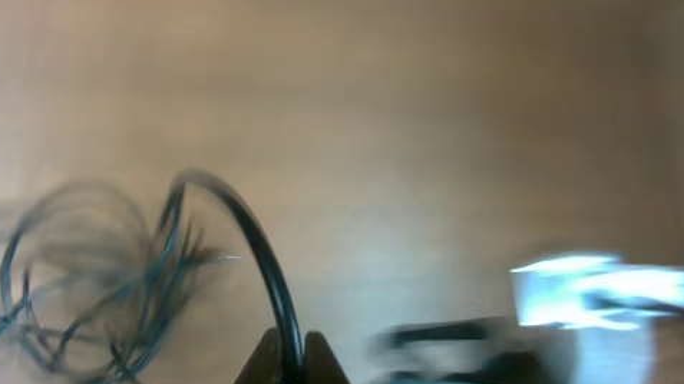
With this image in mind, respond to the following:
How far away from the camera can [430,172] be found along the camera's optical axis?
489mm

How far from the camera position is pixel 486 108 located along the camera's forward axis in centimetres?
53.8

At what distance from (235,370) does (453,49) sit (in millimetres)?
396

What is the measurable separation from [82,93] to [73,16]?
0.06 m

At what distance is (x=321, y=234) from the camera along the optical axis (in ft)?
1.38

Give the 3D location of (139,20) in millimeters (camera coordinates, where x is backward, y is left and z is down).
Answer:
(-357, 162, -138)

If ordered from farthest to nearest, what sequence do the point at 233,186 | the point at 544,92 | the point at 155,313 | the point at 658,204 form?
the point at 658,204
the point at 544,92
the point at 233,186
the point at 155,313

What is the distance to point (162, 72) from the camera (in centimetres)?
36.3

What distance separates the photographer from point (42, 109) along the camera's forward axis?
1.042ft

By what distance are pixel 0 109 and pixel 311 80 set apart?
250mm

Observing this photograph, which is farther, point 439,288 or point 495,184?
point 495,184

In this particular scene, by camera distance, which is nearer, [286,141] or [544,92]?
[286,141]

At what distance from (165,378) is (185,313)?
51 millimetres

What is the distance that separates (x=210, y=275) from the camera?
0.37 m

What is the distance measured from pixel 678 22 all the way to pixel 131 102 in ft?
2.68

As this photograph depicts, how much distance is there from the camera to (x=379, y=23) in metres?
0.47

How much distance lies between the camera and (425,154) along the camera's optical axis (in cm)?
48.8

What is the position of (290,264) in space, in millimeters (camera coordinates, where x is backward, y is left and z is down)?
(-403, 46, 63)

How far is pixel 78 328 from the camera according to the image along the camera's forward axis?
31.7 centimetres

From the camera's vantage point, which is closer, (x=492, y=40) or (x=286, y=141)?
(x=286, y=141)

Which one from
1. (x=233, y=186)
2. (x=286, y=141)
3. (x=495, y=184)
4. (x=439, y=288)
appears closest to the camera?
(x=233, y=186)

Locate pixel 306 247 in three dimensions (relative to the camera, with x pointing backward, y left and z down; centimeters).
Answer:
(-41.2, 3.3, 4.9)

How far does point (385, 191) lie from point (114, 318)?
264 mm
